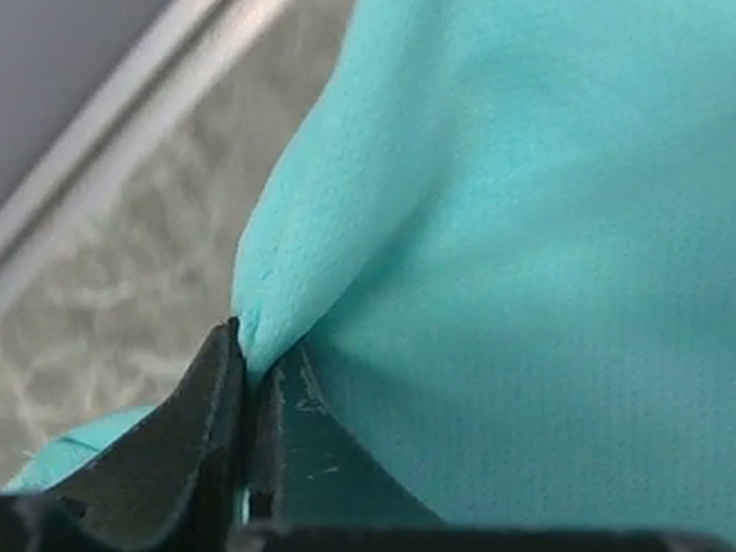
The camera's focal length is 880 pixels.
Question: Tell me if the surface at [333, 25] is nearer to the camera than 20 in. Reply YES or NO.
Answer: YES

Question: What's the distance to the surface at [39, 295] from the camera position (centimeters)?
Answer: 24.9

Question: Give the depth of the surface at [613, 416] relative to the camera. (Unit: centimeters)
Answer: 14.6

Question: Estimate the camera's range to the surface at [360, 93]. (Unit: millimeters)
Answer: 135

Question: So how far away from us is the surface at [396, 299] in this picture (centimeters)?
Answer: 15.2

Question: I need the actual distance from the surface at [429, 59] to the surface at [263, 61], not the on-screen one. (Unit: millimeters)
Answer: 79

